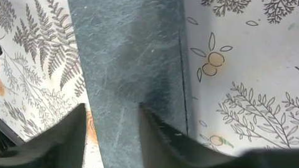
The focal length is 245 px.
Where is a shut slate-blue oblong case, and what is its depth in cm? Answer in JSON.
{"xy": [124, 38], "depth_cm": 14.1}
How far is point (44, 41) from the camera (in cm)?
24.1
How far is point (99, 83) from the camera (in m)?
0.165
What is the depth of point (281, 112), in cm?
13.9
